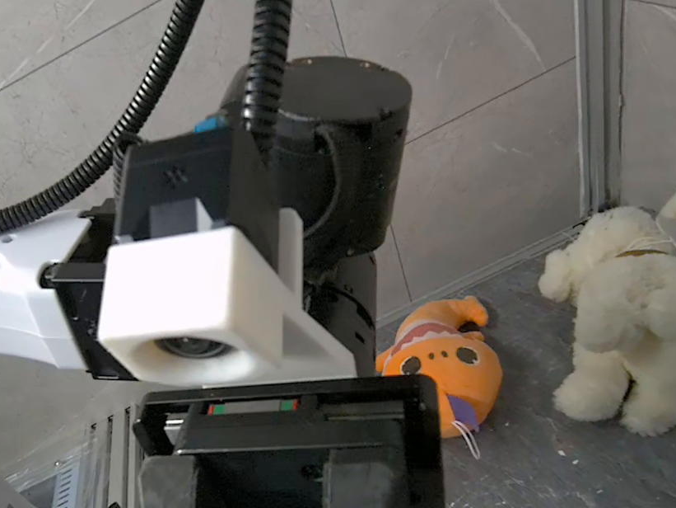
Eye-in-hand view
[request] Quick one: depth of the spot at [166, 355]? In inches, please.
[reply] 4.7
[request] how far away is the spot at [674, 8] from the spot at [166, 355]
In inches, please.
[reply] 27.0
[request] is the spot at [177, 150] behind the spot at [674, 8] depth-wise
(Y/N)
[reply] N
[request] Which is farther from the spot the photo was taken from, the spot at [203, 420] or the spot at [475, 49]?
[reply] spot at [475, 49]
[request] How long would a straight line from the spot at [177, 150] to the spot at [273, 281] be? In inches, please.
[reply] 1.3
